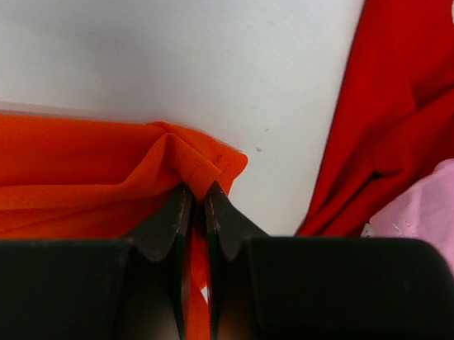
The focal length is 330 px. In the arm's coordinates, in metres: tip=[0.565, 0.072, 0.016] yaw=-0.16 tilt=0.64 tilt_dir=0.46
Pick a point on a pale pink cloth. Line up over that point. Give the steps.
Pale pink cloth: pixel (428, 212)
Spot straight below the gripper: (191, 179)
Error right in the image: about 0.109 m
Error up in the image: about -0.026 m
Image right, in the arm's axes = (cos(yaw), sin(yaw)) = (cos(-0.16), sin(-0.16)) = (0.987, -0.159)
Image up, in the arm's axes = (-sin(yaw), cos(yaw)) = (0.159, 0.987)
Move = error right * image right + error up * image up = 0.109 * (0.987, -0.159) + (-0.026) * (0.159, 0.987) = (0.103, -0.043) m
Goal = tip + move = (0.565, 0.072) + (0.103, -0.043) = (0.668, 0.029) m
Distance to move = sqrt(0.103^2 + (-0.043)^2) = 0.112 m
Lined up already (within 0.02 m)? 0.112 >= 0.02, so no
